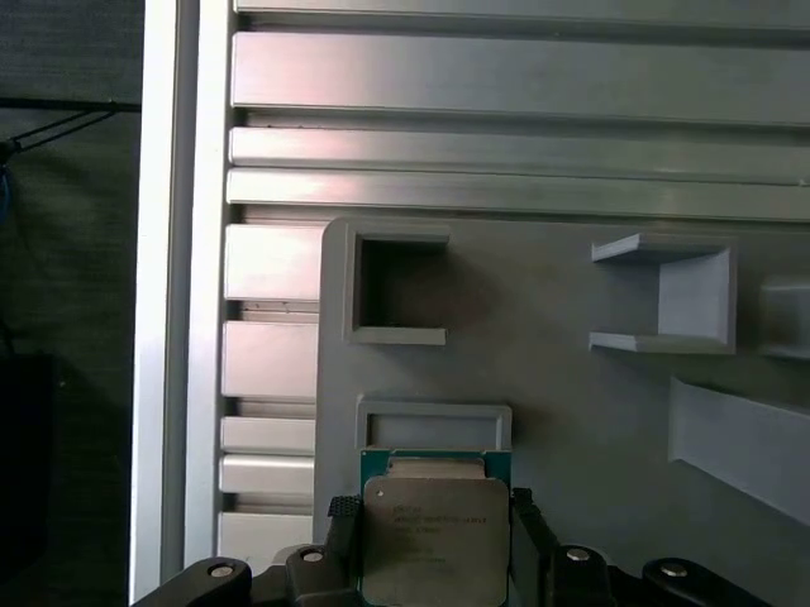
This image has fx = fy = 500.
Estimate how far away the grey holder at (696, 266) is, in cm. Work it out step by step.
Physical span ≈ 3.8 cm
Edge pixels: (662, 352), (664, 234)
Apparent span = √((664 − 662)² + (352 − 234)²) = 118 px
Distance = focal length × physical span / apparent span = 500 × 3.8 / 118 = 16.1 cm
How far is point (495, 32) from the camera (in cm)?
20.8
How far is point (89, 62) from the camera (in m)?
1.073
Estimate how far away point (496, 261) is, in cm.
19.9
